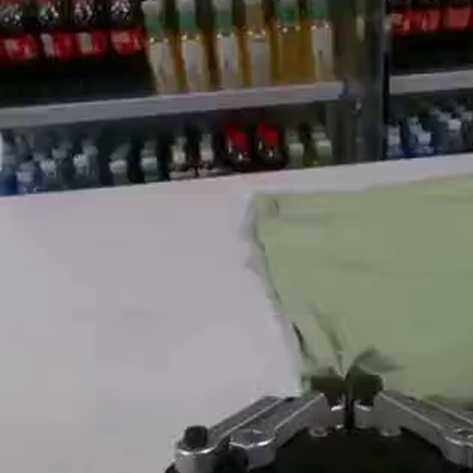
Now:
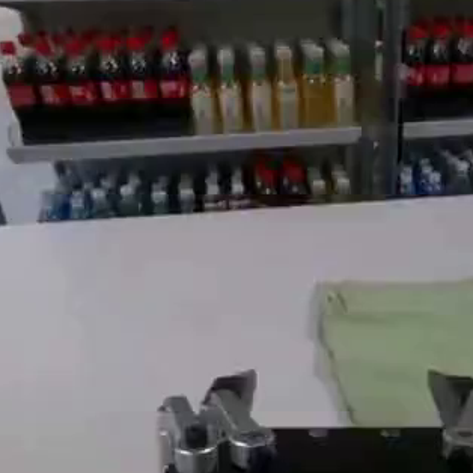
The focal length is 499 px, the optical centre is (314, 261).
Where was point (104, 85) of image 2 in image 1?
[45, 37]
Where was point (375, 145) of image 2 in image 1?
[358, 105]
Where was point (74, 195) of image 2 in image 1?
[22, 167]
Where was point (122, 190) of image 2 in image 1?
[76, 160]
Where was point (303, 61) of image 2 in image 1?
[274, 6]
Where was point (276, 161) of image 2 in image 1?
[250, 125]
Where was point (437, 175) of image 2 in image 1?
[427, 135]
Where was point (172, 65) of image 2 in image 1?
[123, 13]
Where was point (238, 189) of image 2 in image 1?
[208, 156]
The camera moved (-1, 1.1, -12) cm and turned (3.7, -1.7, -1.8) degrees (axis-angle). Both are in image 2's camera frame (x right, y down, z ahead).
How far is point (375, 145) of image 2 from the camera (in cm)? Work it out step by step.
Same point in image 1: (358, 105)
Lens distortion: small
With the camera's turn undone = (358, 105) rotated by (-3.7, 1.7, 1.8) degrees = (376, 141)
Shift in y = 141 - 145 = -4 px, too small to triangulate
Depth ≈ 126.8 cm
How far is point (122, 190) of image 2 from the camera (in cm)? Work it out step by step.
Same point in image 1: (76, 160)
Lens distortion: small
With the camera's turn undone = (76, 160) rotated by (-3.7, 1.7, 1.8) degrees = (99, 187)
Shift in x = 99 - 122 = -23 px
Pixels from centre = 99 - 314 = -215 px
Depth = (focal length * move right - pixels from centre * move ahead) / shift = (499 * (-1) - (-215) * (-12)) / (-23) = (-499 - 2580) / (-23) = -3079 / (-23) = 133.9 cm
